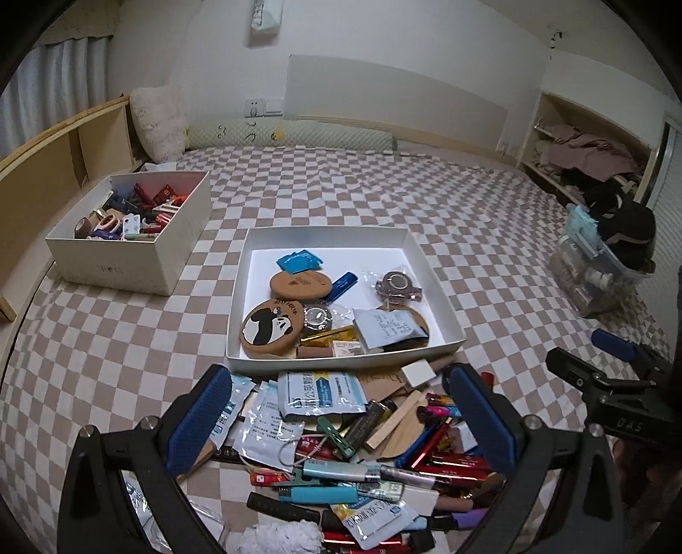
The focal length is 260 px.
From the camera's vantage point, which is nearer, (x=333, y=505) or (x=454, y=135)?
(x=333, y=505)

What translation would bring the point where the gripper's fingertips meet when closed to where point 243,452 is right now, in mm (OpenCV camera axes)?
(-99, 133, 93)

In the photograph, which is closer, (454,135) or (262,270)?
(262,270)

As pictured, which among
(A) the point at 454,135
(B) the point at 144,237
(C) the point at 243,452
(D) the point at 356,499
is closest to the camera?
(D) the point at 356,499

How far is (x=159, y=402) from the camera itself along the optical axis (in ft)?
0.830

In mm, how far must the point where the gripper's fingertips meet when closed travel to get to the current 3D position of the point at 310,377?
182

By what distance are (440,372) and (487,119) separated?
1418 mm

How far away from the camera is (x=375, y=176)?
2.609 feet

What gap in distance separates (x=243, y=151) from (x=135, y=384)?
0.871 metres

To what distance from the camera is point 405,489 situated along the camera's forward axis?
8.26 inches

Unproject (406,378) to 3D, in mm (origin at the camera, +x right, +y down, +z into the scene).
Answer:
(85, 107, 307)

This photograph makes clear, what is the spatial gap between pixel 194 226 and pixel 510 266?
72.1 centimetres

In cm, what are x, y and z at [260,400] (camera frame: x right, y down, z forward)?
(-9.0, 12.5, 27.4)

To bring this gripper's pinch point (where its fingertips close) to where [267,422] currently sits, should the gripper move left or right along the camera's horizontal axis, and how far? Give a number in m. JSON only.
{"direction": "left", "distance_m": 0.077}

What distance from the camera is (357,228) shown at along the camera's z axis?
490 millimetres

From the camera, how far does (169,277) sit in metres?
0.364

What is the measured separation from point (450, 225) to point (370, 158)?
18.57 inches

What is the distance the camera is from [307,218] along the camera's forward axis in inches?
22.32

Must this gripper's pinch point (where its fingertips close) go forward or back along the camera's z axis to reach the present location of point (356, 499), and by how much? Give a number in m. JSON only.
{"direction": "forward", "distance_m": 0.068}

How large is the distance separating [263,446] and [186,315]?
238 millimetres

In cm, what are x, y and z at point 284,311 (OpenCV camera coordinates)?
(-7.5, 2.7, 35.5)

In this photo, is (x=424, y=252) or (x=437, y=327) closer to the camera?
(x=437, y=327)

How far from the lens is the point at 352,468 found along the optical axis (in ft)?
0.740

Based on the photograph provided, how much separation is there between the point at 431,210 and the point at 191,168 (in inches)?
30.54

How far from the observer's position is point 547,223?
0.774 metres

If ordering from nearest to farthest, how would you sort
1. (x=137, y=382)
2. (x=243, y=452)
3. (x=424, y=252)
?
(x=243, y=452), (x=137, y=382), (x=424, y=252)

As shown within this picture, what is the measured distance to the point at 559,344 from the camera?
388 mm
